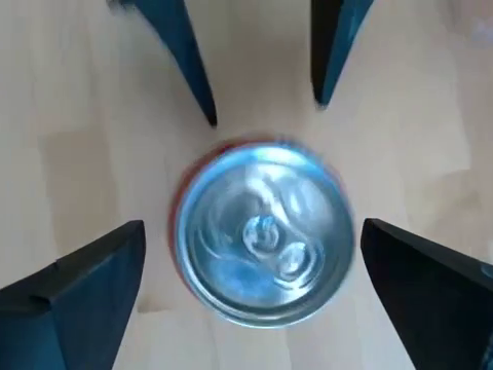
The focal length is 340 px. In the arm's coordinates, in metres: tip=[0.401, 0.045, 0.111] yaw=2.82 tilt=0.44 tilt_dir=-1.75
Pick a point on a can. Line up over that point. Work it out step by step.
Can: at (262, 229)
Spot straight below the gripper: (257, 242)
Gap right in the image: about 0.002 m
Gap up in the image: about 0.005 m
Image right, in the arm's axes = (cos(yaw), sin(yaw)) = (cos(2.82), sin(2.82)) = (-0.949, 0.316)
Image up, in the arm's axes = (-sin(yaw), cos(yaw)) = (-0.316, -0.949)
Move = gap right * image right + gap up * image up = 0.002 * (-0.949, 0.316) + 0.005 * (-0.316, -0.949) = (-0.003, -0.004) m
Goal = tip + move = (0.401, 0.045) + (-0.003, -0.004) = (0.398, 0.041) m
Distance to move = sqrt((-0.003)^2 + (-0.004)^2) = 0.005 m
Lined up already (within 0.02 m)? 0.005 < 0.02, so yes
